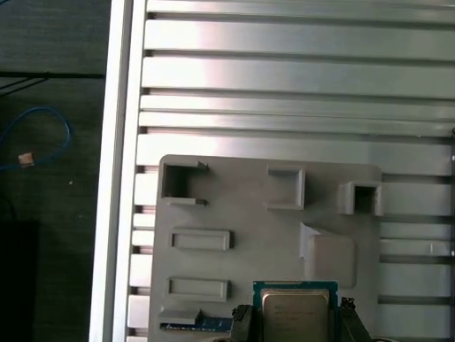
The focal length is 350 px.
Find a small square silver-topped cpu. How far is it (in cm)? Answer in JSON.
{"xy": [296, 314], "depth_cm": 15.1}
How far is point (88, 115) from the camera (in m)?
1.231
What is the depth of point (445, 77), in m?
0.356
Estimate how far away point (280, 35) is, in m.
0.359
